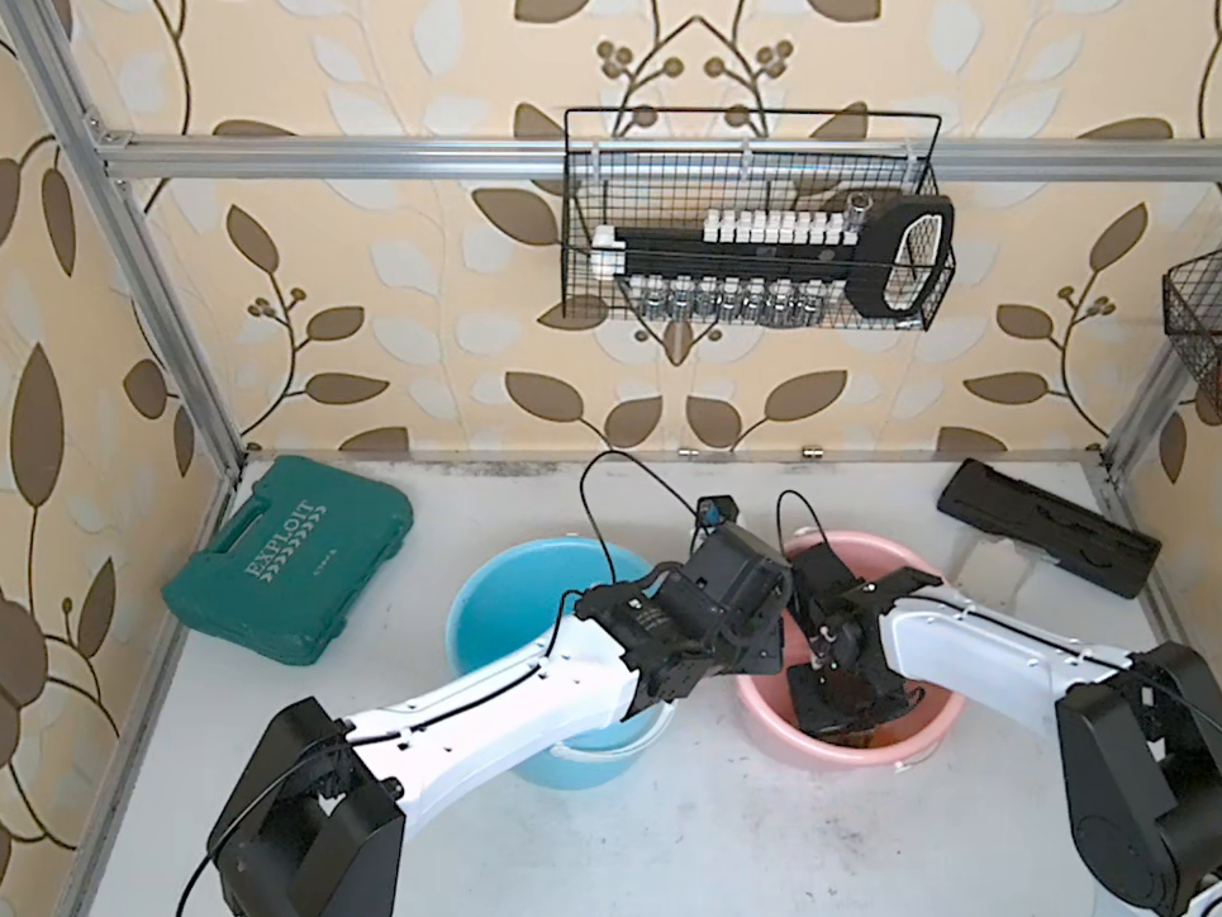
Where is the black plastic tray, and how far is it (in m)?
(1117, 557), 1.093 m
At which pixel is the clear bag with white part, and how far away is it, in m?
(993, 570), 1.074 m
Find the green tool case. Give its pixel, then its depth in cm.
(286, 568), 104.4 cm
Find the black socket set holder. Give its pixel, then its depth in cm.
(881, 257), 84.6 cm
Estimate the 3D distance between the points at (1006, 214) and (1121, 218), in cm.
12.8
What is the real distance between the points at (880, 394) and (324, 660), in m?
0.750
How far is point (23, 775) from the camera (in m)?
0.847
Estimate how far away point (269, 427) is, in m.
1.235
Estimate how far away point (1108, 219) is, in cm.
101.0
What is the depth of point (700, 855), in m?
0.899
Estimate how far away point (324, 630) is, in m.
1.019
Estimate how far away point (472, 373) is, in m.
1.158
